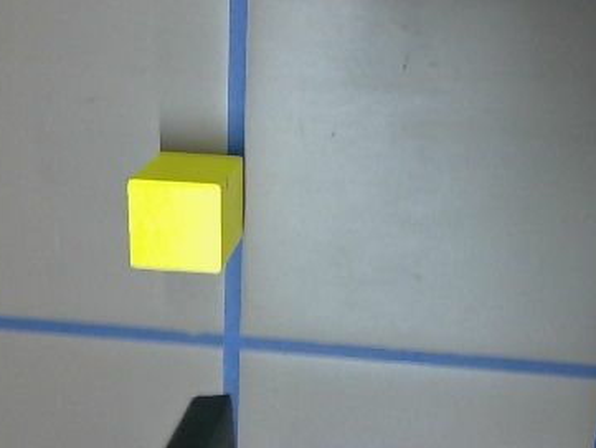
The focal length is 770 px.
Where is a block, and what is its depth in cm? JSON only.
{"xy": [187, 197], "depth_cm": 40.4}
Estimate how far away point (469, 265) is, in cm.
46.5
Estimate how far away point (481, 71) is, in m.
0.433
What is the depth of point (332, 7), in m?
0.426
